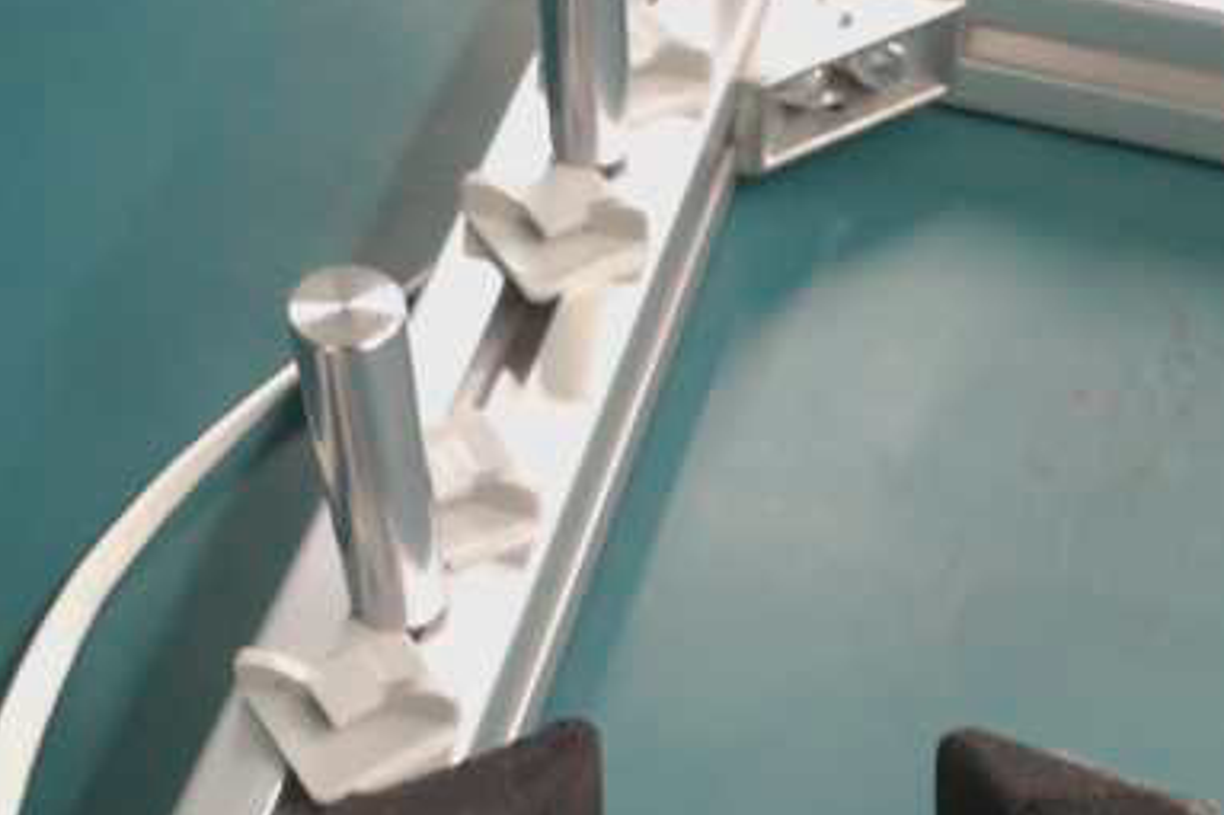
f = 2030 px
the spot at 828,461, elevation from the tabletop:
0.000 m
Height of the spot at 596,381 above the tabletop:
0.029 m
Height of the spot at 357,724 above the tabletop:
0.033 m
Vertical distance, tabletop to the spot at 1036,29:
0.018 m
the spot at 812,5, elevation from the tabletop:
0.023 m
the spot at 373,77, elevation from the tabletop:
0.000 m
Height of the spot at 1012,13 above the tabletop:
0.021 m
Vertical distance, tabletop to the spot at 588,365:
0.030 m
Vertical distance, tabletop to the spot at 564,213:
0.035 m
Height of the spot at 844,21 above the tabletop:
0.023 m
